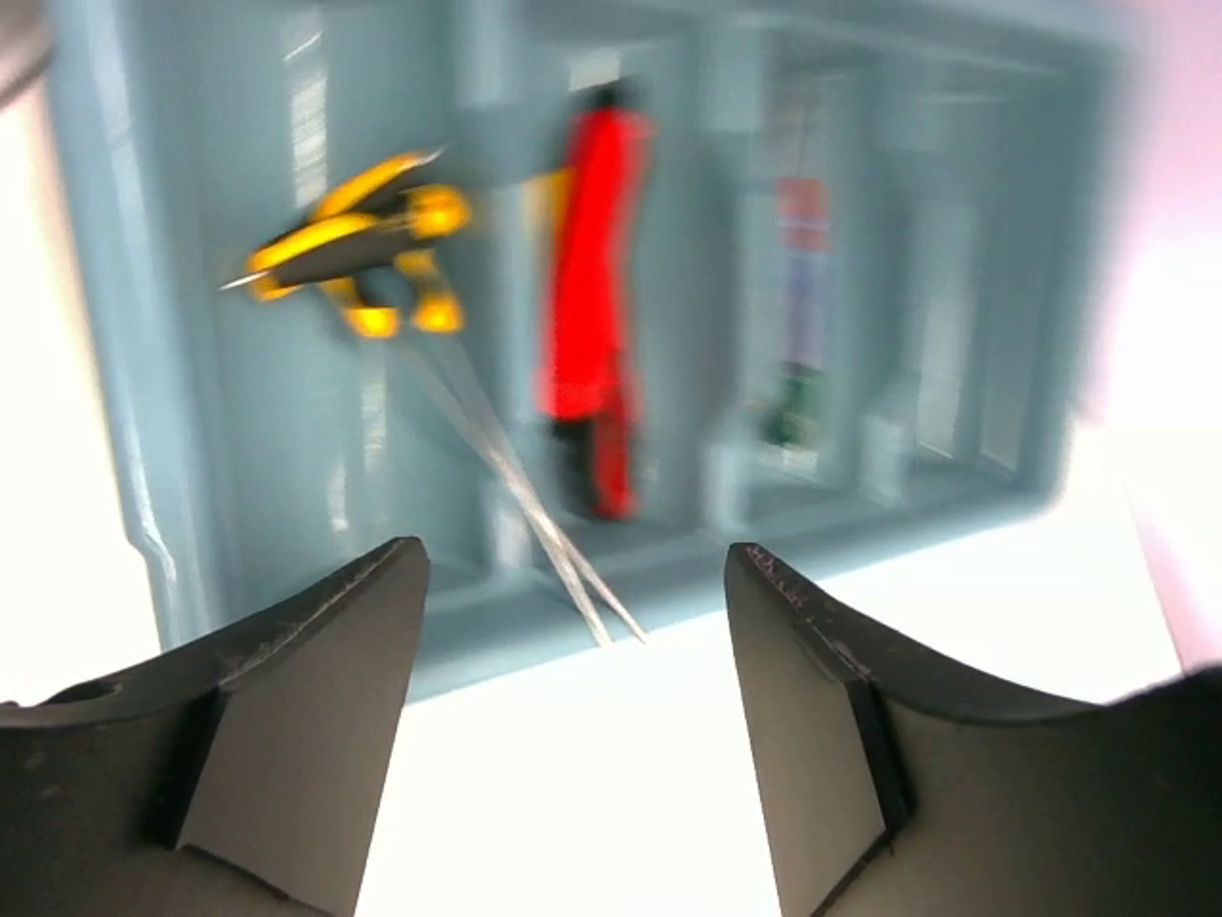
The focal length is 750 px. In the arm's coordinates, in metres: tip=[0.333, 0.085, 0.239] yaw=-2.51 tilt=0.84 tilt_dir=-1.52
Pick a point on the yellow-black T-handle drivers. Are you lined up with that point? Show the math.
Yellow-black T-handle drivers: pixel (354, 258)
Going straight down, the gripper lands at: (342, 424)
Offset right in the picture ≈ 0.002 m
Offset up in the picture ≈ 0.068 m
Picture right, in the arm's axes = (cos(yaw), sin(yaw)) = (cos(-2.51), sin(-2.51)) = (-0.807, -0.590)
Picture up, in the arm's axes = (-sin(yaw), cos(yaw)) = (0.590, -0.807)
Move = offset right × picture right + offset up × picture up = 0.002 × (-0.807, -0.590) + 0.068 × (0.590, -0.807) = (0.039, -0.056) m
New position = tip + move = (0.333, 0.085) + (0.039, -0.056) = (0.372, 0.029) m
Distance to move = √(0.039² + (-0.056)²) = 0.068 m
Lined up (within 0.02 m)? 0.068 ≥ 0.02, so no
